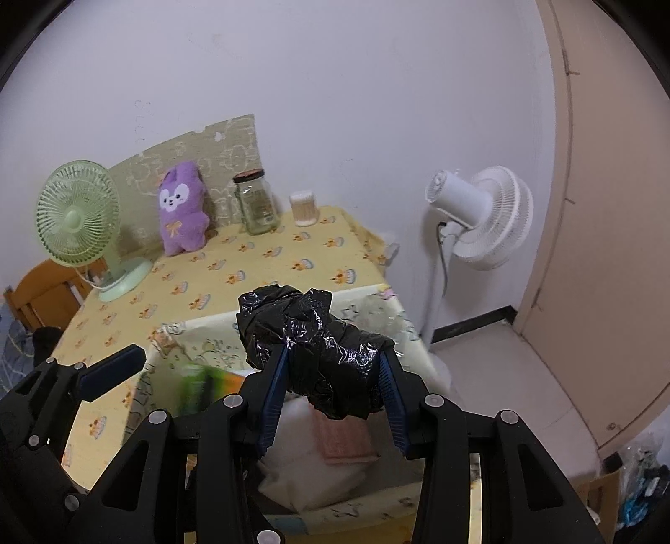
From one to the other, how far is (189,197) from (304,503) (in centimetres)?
59.8

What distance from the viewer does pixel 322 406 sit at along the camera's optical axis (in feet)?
0.373

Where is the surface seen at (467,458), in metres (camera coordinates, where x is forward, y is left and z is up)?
(0.049, -0.035, -0.044)

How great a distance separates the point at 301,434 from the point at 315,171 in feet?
1.956

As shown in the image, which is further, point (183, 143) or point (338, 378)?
point (183, 143)

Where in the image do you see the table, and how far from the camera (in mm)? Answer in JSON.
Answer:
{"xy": [251, 259], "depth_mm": 461}

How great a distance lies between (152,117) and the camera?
0.421m

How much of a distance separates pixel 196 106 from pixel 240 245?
37.9cm

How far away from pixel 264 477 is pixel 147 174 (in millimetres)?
717

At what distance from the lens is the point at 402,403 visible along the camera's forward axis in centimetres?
7.8

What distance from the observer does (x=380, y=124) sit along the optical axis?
55.7 centimetres

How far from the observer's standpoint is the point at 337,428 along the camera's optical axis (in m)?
0.166

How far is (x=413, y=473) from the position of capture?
0.475 ft

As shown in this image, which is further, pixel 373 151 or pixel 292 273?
pixel 373 151

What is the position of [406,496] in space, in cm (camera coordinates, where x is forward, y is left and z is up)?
(7.9, -3.1, -8.8)

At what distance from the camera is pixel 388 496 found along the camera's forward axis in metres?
0.085

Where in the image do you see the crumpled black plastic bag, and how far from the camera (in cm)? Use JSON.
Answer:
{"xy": [318, 347], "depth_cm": 11.0}

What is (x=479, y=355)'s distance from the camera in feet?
3.403

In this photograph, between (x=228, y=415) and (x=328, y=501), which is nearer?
(x=228, y=415)
